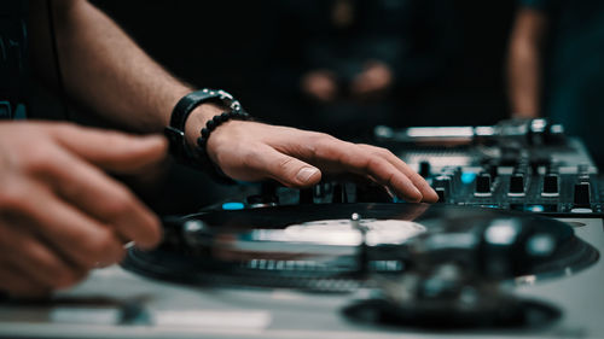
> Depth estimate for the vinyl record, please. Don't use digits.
sixty-four centimetres
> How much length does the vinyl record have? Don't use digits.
twenty-seven centimetres
